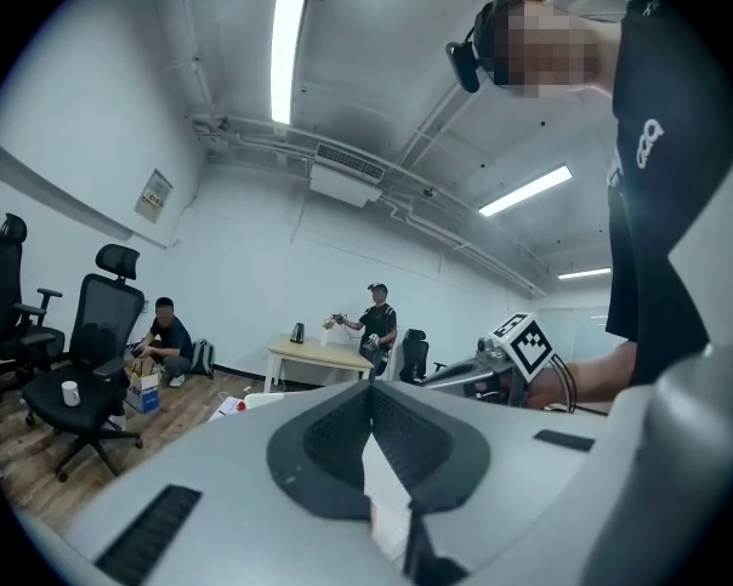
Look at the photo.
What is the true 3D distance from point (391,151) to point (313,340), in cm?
287 cm
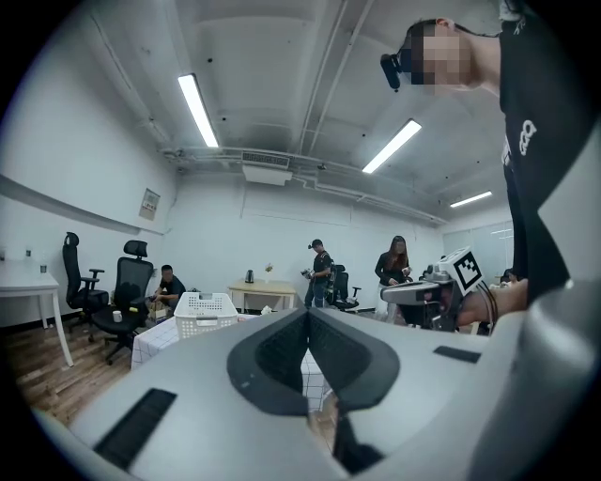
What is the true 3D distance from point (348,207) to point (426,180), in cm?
264 cm
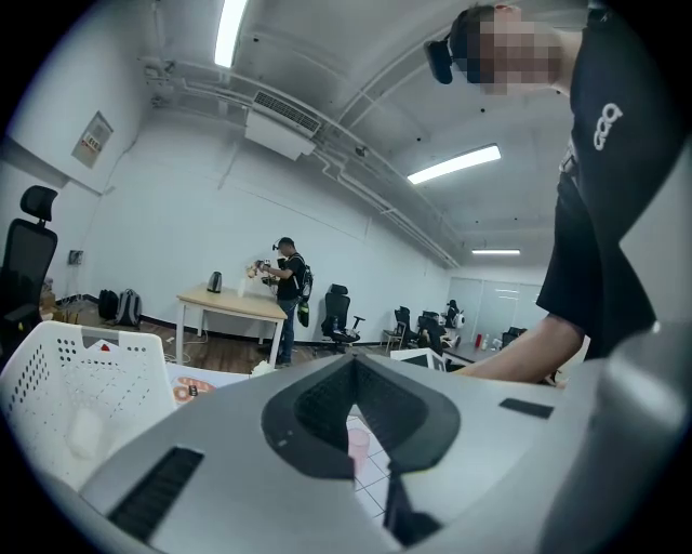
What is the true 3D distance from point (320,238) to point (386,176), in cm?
172 cm
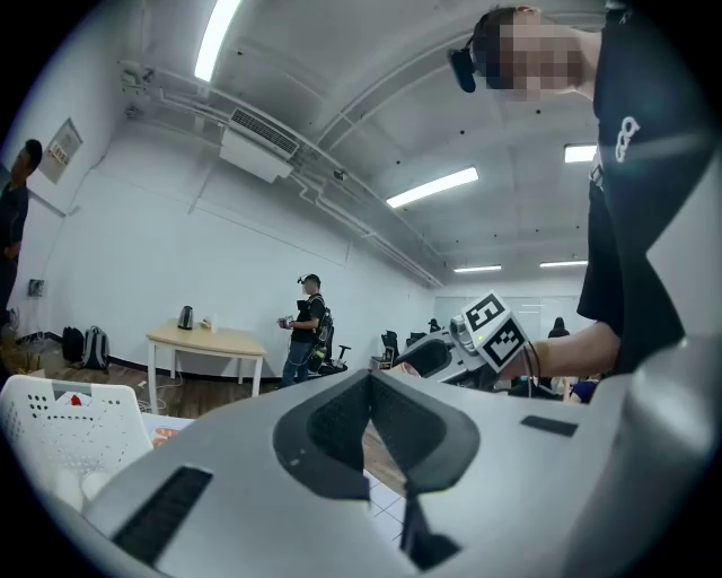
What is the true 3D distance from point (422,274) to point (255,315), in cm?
427 cm
